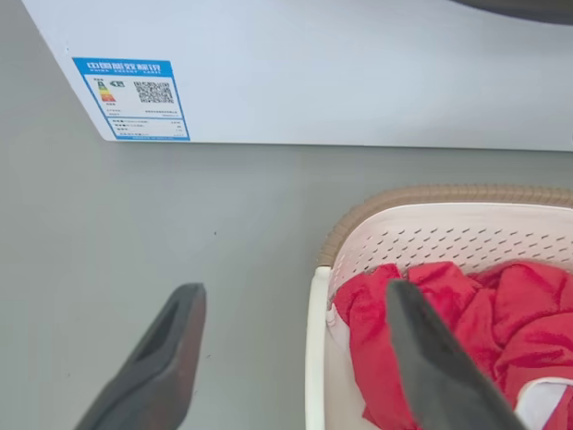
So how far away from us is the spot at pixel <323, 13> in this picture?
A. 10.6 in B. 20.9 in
A. 10.6 in
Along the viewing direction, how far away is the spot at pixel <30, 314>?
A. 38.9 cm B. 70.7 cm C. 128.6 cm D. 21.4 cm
A. 38.9 cm
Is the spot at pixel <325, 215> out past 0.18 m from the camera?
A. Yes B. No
A. Yes
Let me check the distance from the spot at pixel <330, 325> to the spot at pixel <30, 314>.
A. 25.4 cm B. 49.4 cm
A. 25.4 cm
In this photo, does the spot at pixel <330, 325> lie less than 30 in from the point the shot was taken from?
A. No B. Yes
B. Yes
